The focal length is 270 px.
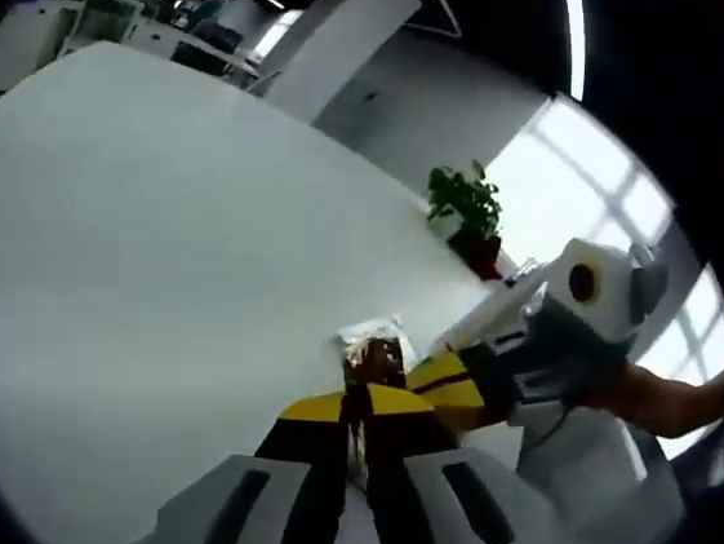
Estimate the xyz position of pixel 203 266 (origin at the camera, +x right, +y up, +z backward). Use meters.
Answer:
(-0.113, 0.003, -0.172)

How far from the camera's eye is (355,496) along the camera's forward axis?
12.1cm

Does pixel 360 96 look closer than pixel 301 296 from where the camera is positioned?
No

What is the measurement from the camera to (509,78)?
2.096 m

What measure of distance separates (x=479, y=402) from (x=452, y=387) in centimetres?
1.9

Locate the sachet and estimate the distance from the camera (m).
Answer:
[376, 359], 0.136 m

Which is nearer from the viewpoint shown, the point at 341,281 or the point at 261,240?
the point at 261,240

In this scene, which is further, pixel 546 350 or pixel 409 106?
pixel 409 106

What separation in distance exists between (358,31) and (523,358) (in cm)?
309.7

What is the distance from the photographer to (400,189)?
4.285 feet

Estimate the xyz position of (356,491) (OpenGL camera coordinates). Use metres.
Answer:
(-0.001, -0.132, -0.125)

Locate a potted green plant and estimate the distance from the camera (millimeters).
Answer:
[469,211], 993 millimeters

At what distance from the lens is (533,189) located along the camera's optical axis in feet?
6.846

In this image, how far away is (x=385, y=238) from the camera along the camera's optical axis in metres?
0.520

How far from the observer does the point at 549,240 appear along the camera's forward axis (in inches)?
79.52

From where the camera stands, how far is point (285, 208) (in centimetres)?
32.5

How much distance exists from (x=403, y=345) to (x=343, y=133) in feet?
11.443

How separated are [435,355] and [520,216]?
8.227ft

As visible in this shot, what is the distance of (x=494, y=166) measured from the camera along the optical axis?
2.279 meters
